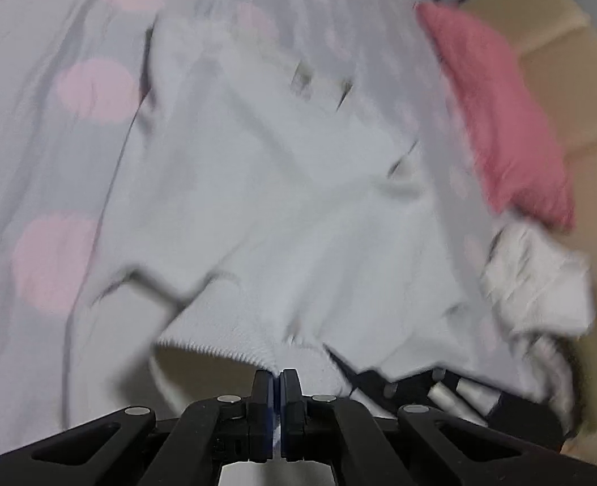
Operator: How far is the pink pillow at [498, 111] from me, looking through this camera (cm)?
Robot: roughly 93.5 cm
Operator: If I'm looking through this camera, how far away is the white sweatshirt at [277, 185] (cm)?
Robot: roughly 39.1 cm
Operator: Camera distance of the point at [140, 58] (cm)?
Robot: roughly 33.2 cm
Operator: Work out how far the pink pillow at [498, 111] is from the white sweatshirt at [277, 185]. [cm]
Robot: roughly 80.0 cm
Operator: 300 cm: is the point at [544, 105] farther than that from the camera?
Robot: nope
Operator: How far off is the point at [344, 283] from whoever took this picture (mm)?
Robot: roughly 402 mm
